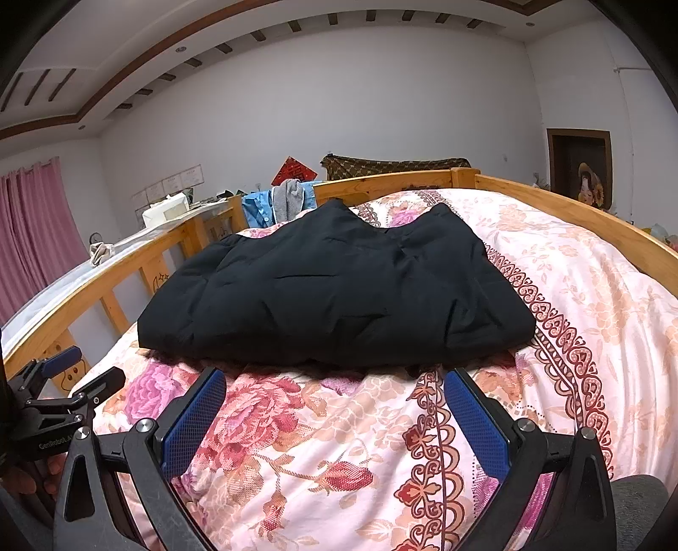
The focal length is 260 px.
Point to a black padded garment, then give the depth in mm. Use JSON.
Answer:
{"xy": [335, 293], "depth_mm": 270}

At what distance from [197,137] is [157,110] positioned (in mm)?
733

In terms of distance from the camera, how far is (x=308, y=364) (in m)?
0.300

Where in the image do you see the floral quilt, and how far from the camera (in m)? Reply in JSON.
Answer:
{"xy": [322, 441], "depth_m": 0.204}

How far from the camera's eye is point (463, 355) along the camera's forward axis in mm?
251

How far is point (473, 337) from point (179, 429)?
26.5cm

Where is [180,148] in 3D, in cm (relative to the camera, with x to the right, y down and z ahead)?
(-162.5, -146.9, 202.6)

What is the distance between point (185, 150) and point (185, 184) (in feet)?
1.230

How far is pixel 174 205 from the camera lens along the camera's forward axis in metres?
0.909

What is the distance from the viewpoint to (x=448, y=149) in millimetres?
1982

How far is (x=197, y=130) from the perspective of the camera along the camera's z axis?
1950 millimetres

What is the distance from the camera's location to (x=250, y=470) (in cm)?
17.7

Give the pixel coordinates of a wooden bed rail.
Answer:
(572, 212)

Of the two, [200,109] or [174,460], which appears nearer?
[174,460]

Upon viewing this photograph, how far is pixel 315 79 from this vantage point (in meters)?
1.744

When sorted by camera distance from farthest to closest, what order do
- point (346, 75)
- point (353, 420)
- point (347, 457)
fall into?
1. point (346, 75)
2. point (353, 420)
3. point (347, 457)

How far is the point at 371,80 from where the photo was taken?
172.5cm

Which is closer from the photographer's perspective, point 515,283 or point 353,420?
point 353,420

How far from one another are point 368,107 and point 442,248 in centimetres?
220.3

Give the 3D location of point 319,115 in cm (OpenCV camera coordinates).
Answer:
(-15.8, -155.4, 191.8)
